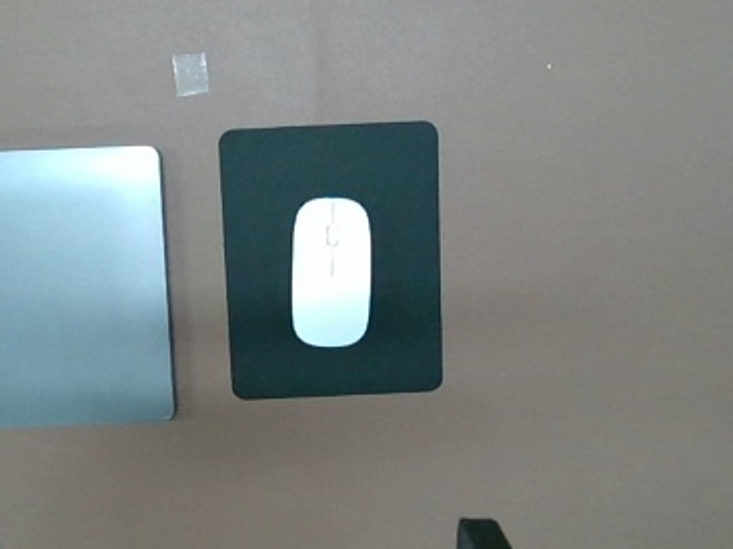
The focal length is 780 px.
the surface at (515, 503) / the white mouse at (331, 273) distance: 23.8 cm.
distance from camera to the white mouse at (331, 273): 59.2 cm.
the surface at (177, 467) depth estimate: 60.4 cm.
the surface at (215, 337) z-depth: 59.1 cm.
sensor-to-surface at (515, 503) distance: 64.0 cm.
